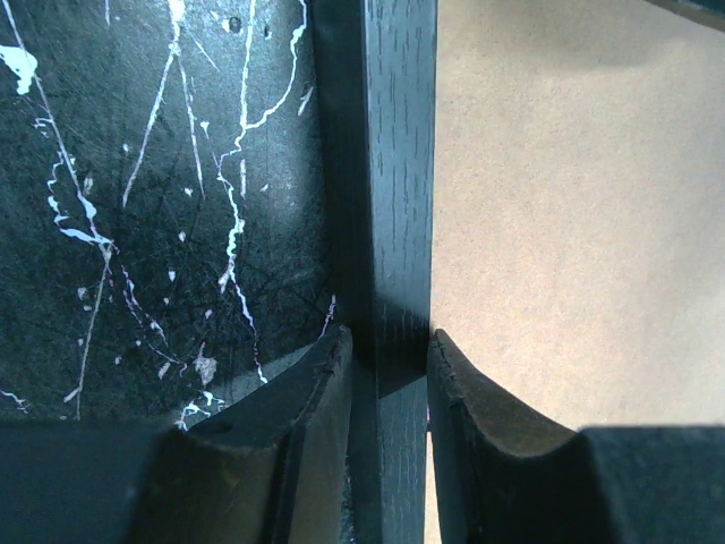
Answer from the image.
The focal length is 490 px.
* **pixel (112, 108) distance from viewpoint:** 105 millimetres
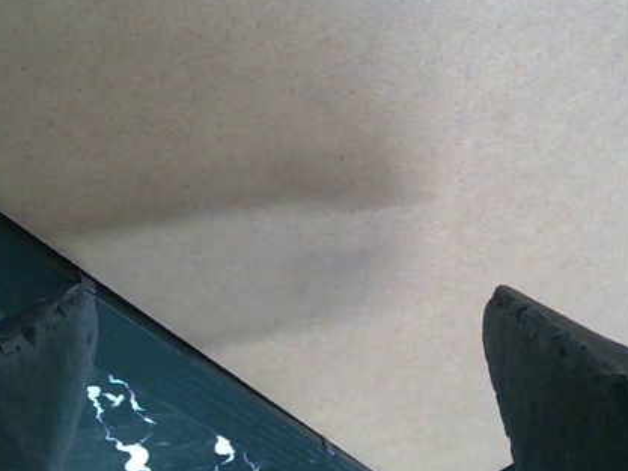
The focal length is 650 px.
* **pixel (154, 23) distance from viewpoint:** 117 millimetres
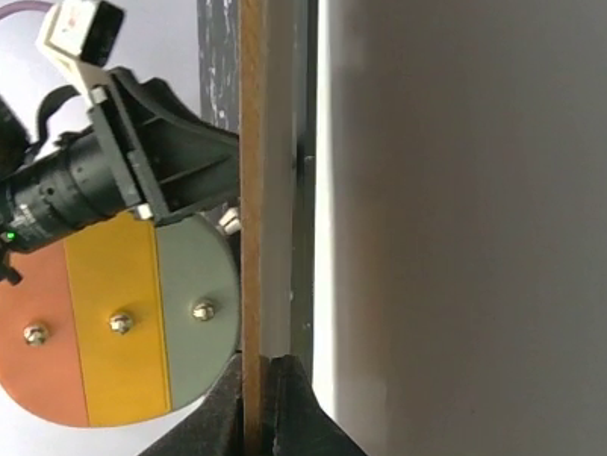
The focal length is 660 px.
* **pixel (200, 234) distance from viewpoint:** 611 millimetres
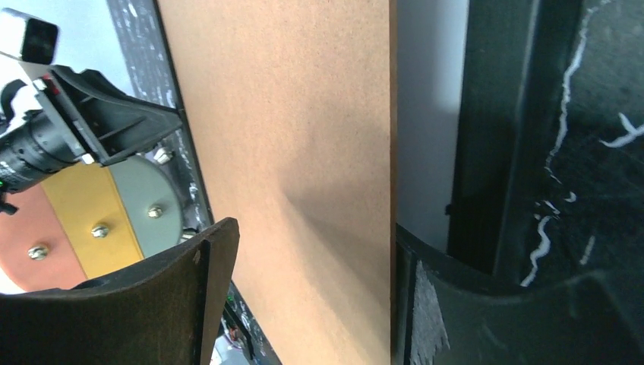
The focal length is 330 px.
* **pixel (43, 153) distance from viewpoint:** 332 millimetres
